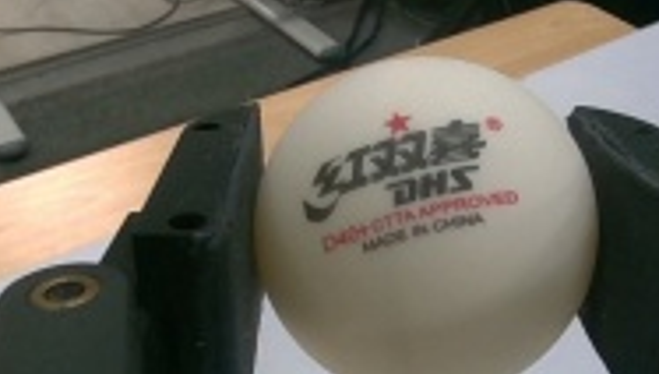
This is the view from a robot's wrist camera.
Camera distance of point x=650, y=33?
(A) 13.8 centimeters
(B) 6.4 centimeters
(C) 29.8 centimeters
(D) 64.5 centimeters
D
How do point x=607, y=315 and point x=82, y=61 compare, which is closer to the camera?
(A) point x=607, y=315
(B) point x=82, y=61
A
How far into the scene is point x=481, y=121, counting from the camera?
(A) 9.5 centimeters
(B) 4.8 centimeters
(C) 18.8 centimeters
A
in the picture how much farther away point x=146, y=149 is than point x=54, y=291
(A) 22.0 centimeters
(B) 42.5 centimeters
B
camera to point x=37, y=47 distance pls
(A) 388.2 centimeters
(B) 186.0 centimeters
B
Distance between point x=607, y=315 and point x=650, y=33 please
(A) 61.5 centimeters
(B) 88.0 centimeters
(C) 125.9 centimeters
A
